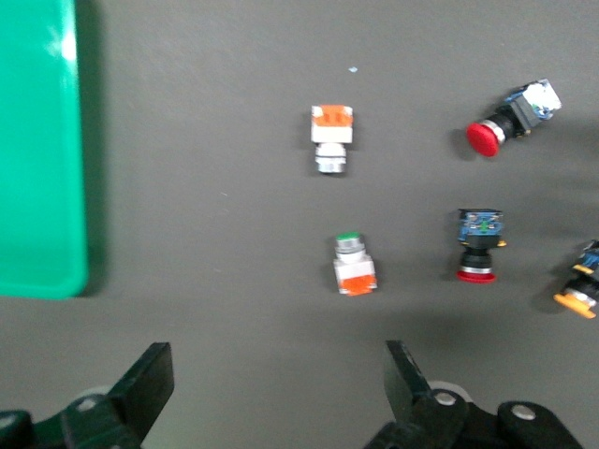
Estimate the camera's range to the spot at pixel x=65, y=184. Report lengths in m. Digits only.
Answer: 0.388
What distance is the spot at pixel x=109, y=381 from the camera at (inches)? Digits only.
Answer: 17.4
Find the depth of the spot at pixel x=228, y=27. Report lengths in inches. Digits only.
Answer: 14.0
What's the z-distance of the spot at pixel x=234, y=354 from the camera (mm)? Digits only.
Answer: 430
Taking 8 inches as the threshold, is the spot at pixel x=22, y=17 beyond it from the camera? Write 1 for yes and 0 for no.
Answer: 1
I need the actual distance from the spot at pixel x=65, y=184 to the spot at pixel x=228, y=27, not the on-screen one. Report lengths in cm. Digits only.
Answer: 24.0
